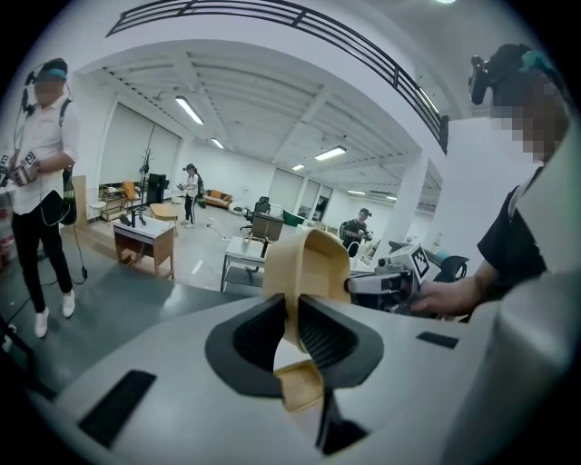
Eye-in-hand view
<question>What's the as-the-crow-flies distance from the spot at (182, 244) to the spot at (234, 123)?
Options: 173 cm | 317 cm</question>
<answer>317 cm</answer>
<question>distance camera the spot at (263, 131)
Options: 309 cm | 482 cm</question>
<answer>309 cm</answer>
<question>Under 90 cm from the camera, the spot at (182, 244)?
Options: No | Yes</question>
<answer>No</answer>
